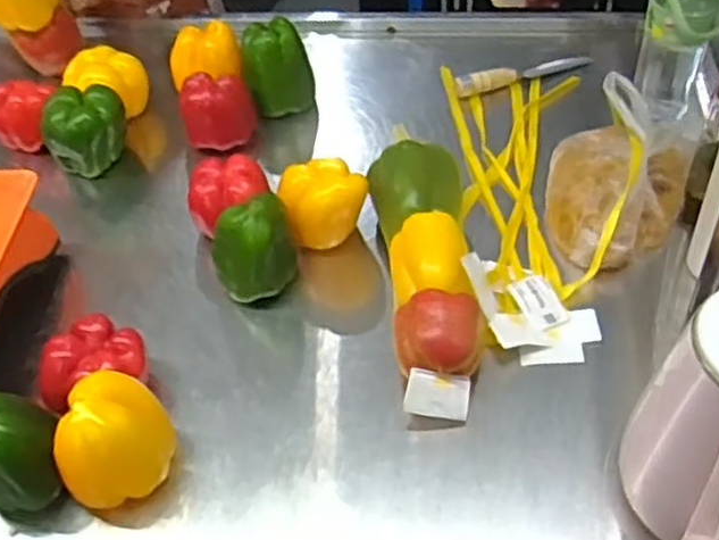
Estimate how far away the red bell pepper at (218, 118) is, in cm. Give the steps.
Edge pixels: (178, 112), (256, 112)
True size ≈ 9.6 cm
Size in the image = 256 - 178 = 78 px
Focal length ≈ 780 px
Distance from the camera = focal length × true size / size in the image = 780 × 9.6 / 78 = 96.0 cm
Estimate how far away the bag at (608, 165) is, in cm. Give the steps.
Edge pixels: (616, 73), (616, 271)
True size ≈ 21.7 cm
Size in the image = 271 - 73 = 198 px
Distance from the camera = focal length × true size / size in the image = 780 × 21.7 / 198 = 85.5 cm
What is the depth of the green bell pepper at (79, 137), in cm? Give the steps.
Edge pixels: (94, 84), (94, 179)
True size ≈ 11.4 cm
Size in the image = 179 - 84 = 95 px
Distance from the camera = focal length × true size / size in the image = 780 × 11.4 / 95 = 93.6 cm
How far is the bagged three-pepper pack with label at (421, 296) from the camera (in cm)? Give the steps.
Edge pixels: (402, 133), (449, 423)
True size ≈ 29.2 cm
Size in the image = √((449 - 402)² + (423 - 133)²) = 294 px
Distance from the camera = focal length × true size / size in the image = 780 × 29.2 / 294 = 77.5 cm
